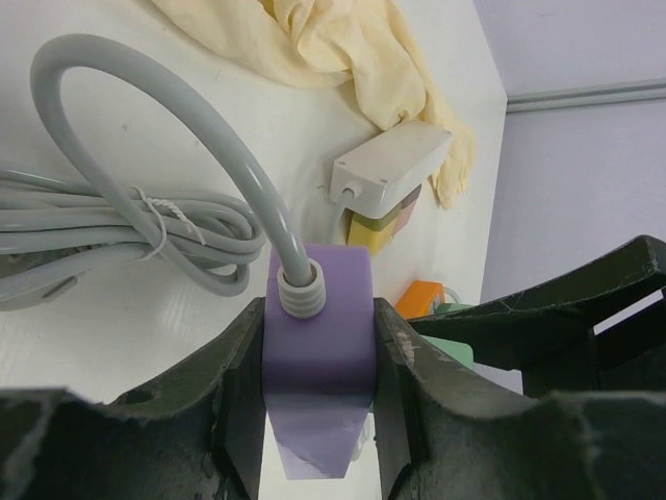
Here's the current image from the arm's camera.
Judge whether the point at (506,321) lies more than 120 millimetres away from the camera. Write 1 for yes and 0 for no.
1

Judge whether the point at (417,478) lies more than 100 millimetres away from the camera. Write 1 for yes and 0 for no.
0

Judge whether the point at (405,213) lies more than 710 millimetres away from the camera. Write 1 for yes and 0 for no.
0

